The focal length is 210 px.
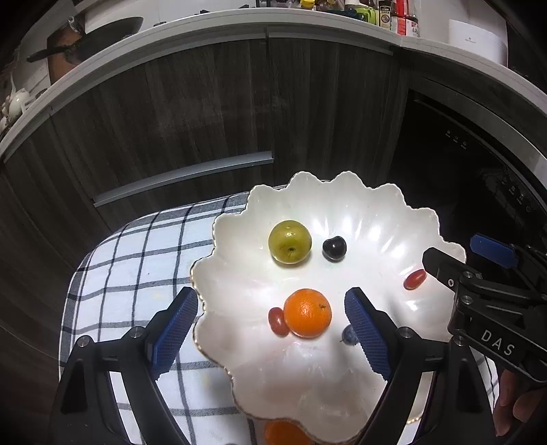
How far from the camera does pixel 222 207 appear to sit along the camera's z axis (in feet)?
1.06

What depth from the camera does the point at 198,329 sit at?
14.2 centimetres

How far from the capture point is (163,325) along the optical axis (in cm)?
7.5

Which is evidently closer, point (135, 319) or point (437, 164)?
point (135, 319)

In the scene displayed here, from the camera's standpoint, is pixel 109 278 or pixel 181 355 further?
pixel 109 278

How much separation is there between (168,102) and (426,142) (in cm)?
66.2

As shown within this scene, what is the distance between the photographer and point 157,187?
52.8 centimetres

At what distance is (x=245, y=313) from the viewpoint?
19.8cm

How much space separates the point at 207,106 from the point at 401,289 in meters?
0.51

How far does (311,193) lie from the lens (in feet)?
0.87

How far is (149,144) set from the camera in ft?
1.42

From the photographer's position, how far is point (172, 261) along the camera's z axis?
0.857ft

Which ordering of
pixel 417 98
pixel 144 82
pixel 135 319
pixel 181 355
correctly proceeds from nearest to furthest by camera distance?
pixel 181 355 < pixel 135 319 < pixel 144 82 < pixel 417 98

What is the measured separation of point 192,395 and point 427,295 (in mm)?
277

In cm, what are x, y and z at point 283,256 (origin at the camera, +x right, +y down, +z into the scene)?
(1.3, 2.4, 22.6)

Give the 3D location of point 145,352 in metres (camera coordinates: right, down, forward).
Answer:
(-0.048, 0.045, 0.060)

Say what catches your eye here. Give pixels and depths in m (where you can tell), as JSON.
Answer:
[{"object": "blueberry", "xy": [349, 334]}, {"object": "blue-checked white cloth", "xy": [136, 274], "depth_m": 0.247}, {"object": "white scalloped plate", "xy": [376, 212], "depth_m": 0.250}, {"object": "green plum", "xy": [289, 241], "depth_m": 0.219}, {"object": "dark cherry", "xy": [334, 248], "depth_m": 0.233}, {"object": "mandarin", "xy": [307, 313], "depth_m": 0.168}]

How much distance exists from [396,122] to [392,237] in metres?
0.49
